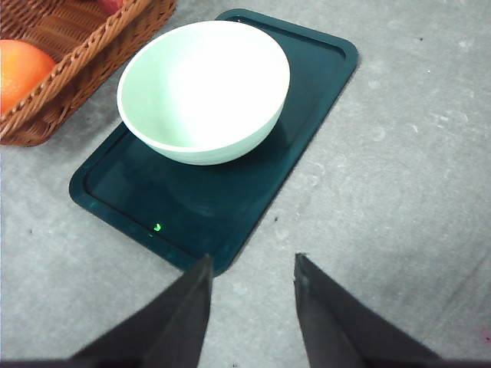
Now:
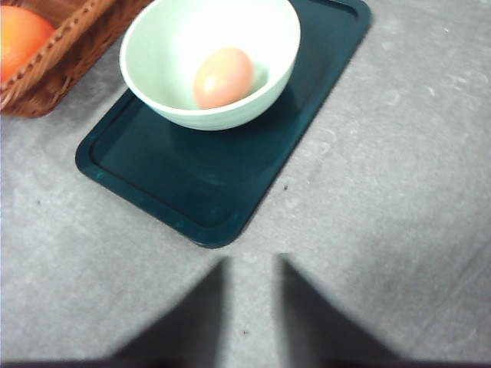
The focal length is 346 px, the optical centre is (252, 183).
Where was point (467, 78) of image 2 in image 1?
[449, 117]
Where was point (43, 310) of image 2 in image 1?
[31, 342]
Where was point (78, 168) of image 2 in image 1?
[72, 197]
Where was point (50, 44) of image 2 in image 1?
[50, 78]
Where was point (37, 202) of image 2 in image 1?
[29, 231]
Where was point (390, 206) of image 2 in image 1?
[376, 239]
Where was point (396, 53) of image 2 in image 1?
[381, 91]
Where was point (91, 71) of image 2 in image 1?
[88, 102]
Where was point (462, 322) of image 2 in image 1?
[448, 355]
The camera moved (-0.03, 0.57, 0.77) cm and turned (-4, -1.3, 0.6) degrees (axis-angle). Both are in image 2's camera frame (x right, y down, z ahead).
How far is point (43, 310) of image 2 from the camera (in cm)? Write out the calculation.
In image 1: (31, 342)
Lens distortion: small
With the camera's turn undone = (31, 342) rotated by (4, 1.3, -0.6) degrees = (49, 314)
Parallax in x = 49 − 43 = 6 px, too small to triangulate
Estimated depth ≈ 25.3 cm
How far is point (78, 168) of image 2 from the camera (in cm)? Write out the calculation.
In image 1: (72, 197)
Lens distortion: small
With the camera's turn undone = (72, 197) rotated by (4, 1.3, -0.6) degrees = (82, 175)
Parallax in y = 175 − 168 = 7 px, too small to triangulate
Estimated depth ≈ 29.4 cm
